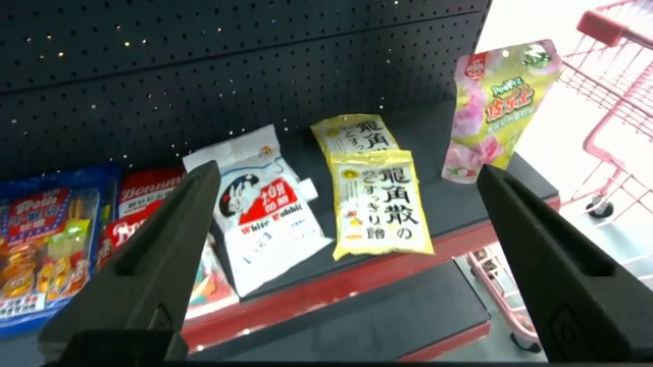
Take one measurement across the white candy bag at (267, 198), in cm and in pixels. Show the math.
Real size ≈ 12.1 cm
Edge pixels: (219, 224), (299, 183)
Size in the image = √((299 - 219)² + (224 - 183)²) = 90 px
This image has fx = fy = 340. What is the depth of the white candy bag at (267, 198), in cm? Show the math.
Distance = focal length × real size / size in the image = 340 × 12.1 / 90 = 45.7 cm
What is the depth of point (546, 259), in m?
0.088
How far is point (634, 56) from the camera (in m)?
0.454
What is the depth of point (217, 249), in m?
0.434
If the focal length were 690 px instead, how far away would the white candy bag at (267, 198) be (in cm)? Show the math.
Distance = focal length × real size / size in the image = 690 × 12.1 / 90 = 92.8 cm
